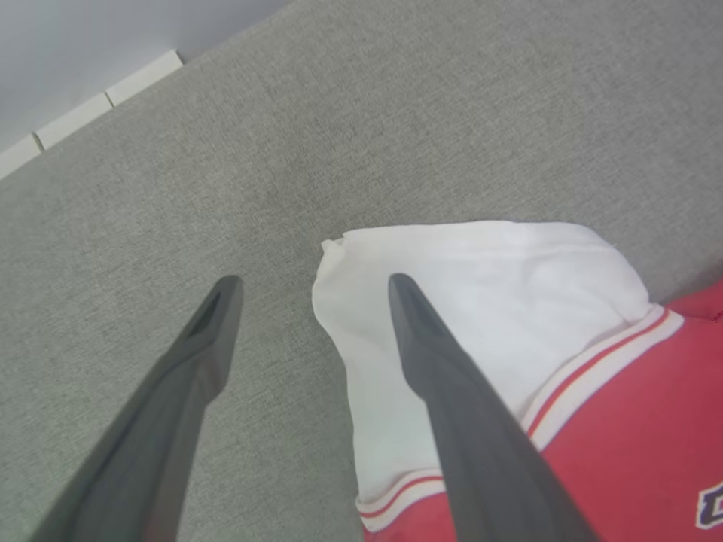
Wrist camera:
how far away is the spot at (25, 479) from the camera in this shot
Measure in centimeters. The spot at (25, 479) sits about 17.2 centimeters away.
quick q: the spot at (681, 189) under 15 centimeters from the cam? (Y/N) N
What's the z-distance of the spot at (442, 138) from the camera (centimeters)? It's 19.3 centimeters away.
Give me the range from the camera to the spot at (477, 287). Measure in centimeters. Its depth is about 18.3 centimeters.
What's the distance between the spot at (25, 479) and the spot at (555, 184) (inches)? 12.3 inches
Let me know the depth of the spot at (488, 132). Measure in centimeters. The spot at (488, 132) sits about 19.4 centimeters away.
